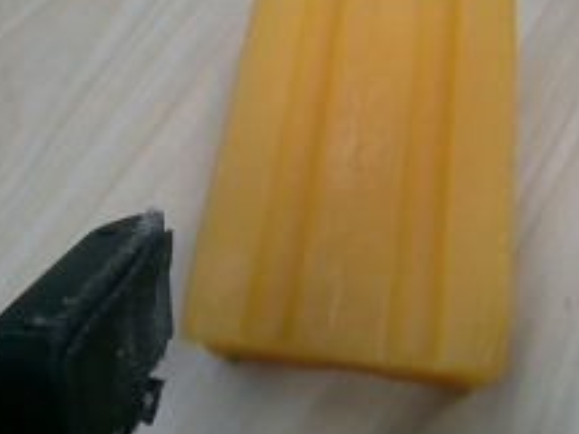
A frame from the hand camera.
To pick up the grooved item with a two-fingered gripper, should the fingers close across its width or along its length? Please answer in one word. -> Width
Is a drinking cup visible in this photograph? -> No, there is no drinking cup visible in this photograph.
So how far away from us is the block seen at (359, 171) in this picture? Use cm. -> 13.7
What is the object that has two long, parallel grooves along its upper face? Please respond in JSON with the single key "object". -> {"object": "yellow-orange rectangular block"}
